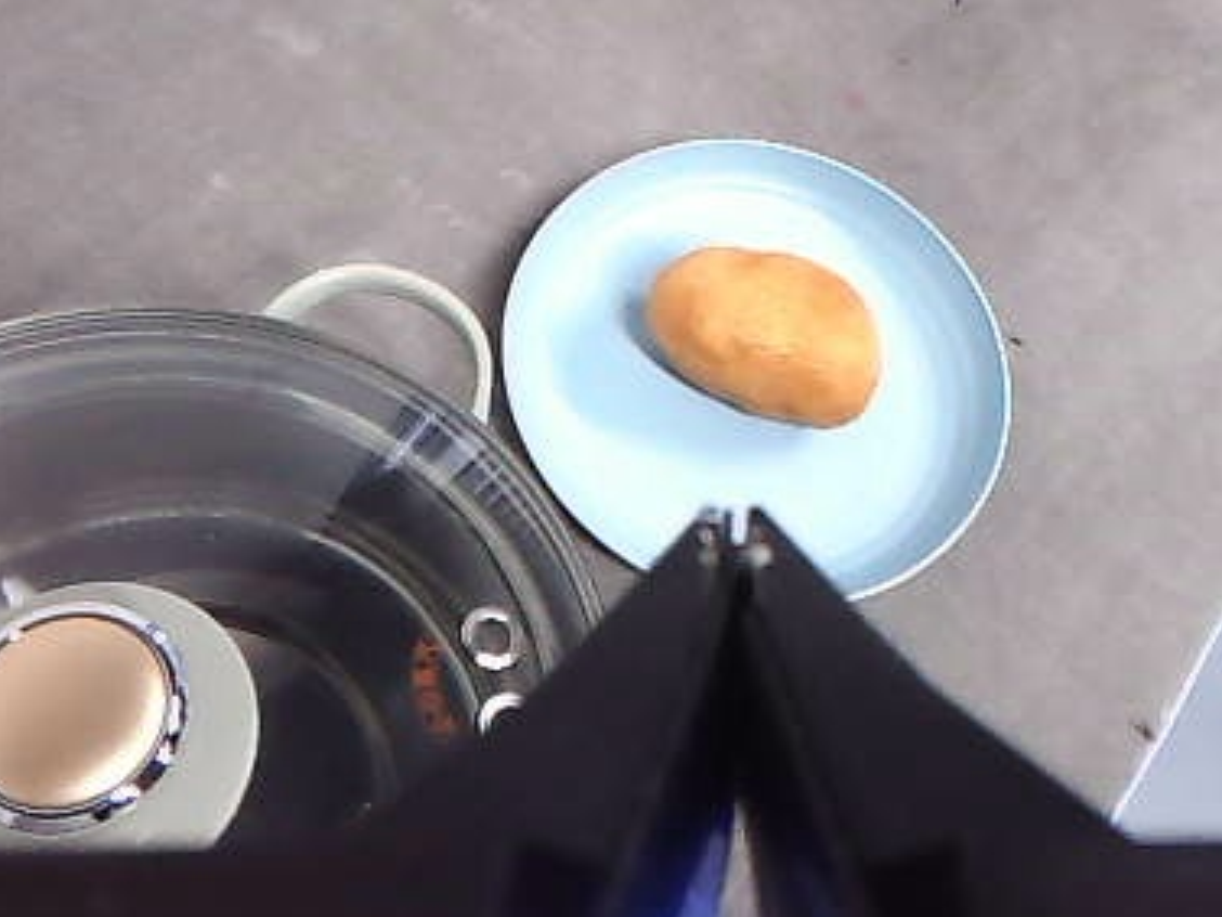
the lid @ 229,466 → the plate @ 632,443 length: 7 in
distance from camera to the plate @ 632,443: 22 in
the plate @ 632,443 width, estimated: 8 in
